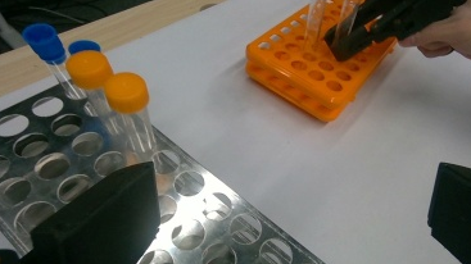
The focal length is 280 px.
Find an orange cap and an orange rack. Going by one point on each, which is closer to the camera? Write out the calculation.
Orange cap: at (87, 64), depth ≈ 14.8 cm
Orange rack: at (318, 82), depth ≈ 28.9 cm
Depths: 14.8 < 28.9
Closer to the camera: orange cap
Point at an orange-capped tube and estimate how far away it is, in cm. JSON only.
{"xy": [125, 86], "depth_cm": 14.4}
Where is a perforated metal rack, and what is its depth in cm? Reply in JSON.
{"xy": [221, 259], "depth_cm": 15.5}
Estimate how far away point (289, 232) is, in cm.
24.6
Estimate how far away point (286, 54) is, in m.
0.313
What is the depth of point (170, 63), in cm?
34.4
